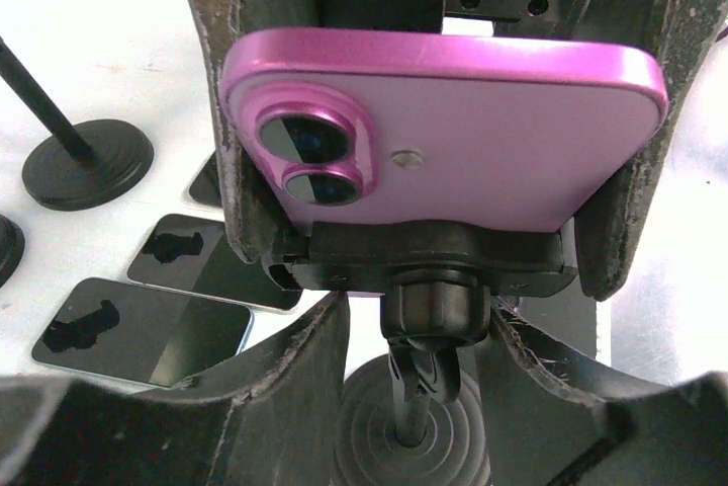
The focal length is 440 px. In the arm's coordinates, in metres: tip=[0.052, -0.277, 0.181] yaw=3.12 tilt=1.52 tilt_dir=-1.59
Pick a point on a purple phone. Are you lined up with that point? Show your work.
Purple phone: pixel (401, 127)
Spot straight below the gripper: (408, 423)
Error right in the picture ≈ 0.000 m
Error up in the picture ≈ -0.016 m, after correcting for the viewing angle (in raw pixels, the point is above the landing spot)
Picture right, in the arm's axes = (cos(yaw), sin(yaw)) = (cos(3.12), sin(3.12)) = (-1.000, 0.022)
Picture up, in the arm's axes = (-sin(yaw), cos(yaw)) = (-0.022, -1.000)
Move = error right × picture right + error up × picture up = 0.000 × (-1.000, 0.022) + (-0.016) × (-0.022, -1.000) = (0.000, 0.016) m
Target = tip + move = (0.052, -0.277) + (0.000, 0.016) = (0.052, -0.261) m
Distance to move = √(0.000² + 0.016²) = 0.016 m
Lined up (within 0.02 m)? 0.016 < 0.02, so yes
